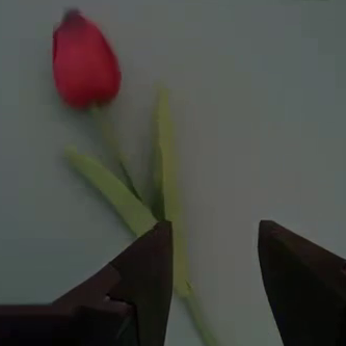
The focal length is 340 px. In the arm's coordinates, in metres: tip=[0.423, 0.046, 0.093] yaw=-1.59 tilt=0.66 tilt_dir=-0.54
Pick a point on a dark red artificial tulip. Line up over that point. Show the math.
Dark red artificial tulip: at (85, 60)
Spot straight below the gripper: (149, 243)
Error right in the image ≈ -0.043 m
Error up in the image ≈ 0.088 m
Image right, in the arm's axes = (cos(yaw), sin(yaw)) = (cos(-1.59), sin(-1.59)) = (-0.019, -1.000)
Image up, in the arm's axes = (-sin(yaw), cos(yaw)) = (1.000, -0.019)
Move = error right · image right + error up · image up = -0.043 · (-0.019, -1.000) + 0.088 · (1.000, -0.019) = (0.089, 0.041) m
Target = tip + move = (0.423, 0.046) + (0.089, 0.041) = (0.512, 0.087) m
Length of the move = √(0.089² + 0.041²) = 0.098 m
Lined up to begin with (within 0.02 m)? 0.098 ≥ 0.02, so no
